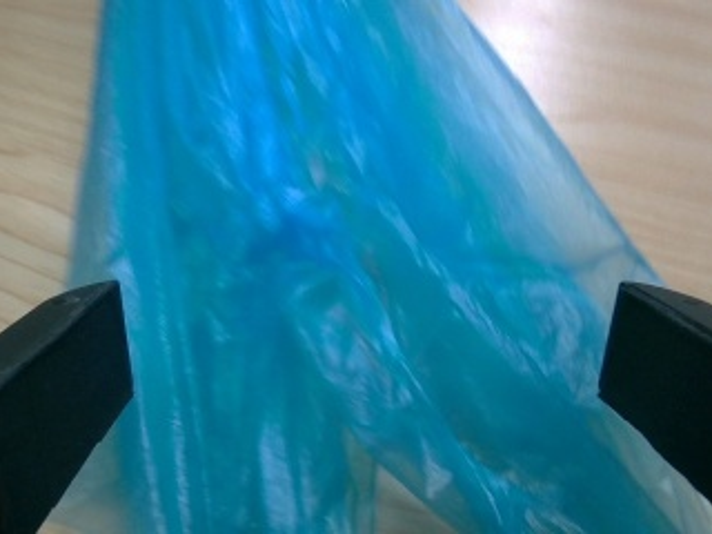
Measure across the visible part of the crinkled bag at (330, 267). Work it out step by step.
Physical span ≈ 17.8 cm
Endpoints: (70, 267), (650, 267)
Span in the image = 650 - 70 = 580 px
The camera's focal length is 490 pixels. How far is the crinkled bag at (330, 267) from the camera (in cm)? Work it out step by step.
Depth = focal length × physical span / span in the image = 490 × 17.8 / 580 = 15.0 cm
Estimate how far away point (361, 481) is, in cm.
11.5
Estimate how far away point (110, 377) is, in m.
0.083
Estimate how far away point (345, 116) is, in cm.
18.0
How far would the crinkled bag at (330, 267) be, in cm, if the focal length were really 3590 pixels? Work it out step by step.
Depth = focal length × physical span / span in the image = 3590 × 17.8 / 580 = 110.2 cm
